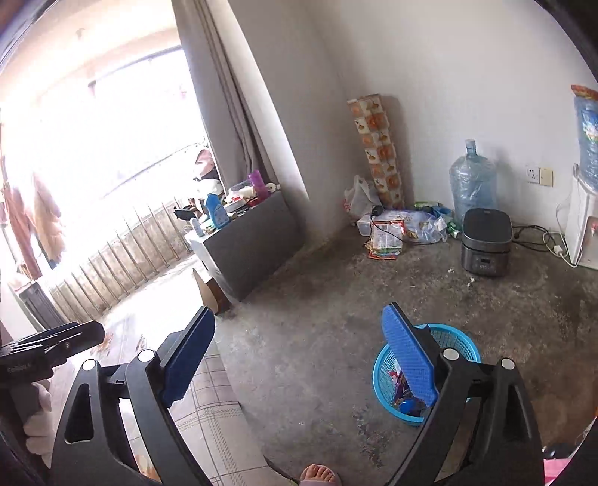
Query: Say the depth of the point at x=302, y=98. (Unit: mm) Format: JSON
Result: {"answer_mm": 1159}
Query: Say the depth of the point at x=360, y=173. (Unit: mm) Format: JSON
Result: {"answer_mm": 1501}
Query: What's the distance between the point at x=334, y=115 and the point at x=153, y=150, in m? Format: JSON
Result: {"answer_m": 1.979}
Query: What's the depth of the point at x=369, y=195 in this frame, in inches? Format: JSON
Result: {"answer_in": 54.4}
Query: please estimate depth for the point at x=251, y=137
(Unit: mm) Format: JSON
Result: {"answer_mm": 1390}
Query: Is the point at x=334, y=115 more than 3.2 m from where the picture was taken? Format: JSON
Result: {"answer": false}
